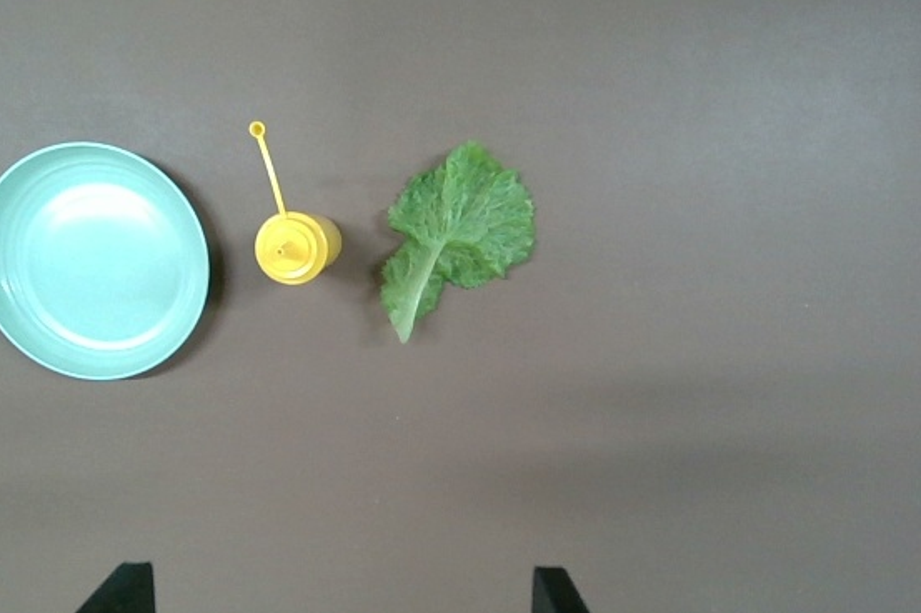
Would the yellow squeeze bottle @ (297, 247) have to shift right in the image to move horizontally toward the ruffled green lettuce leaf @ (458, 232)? Yes
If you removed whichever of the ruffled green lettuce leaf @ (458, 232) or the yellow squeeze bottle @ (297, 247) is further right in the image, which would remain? The yellow squeeze bottle
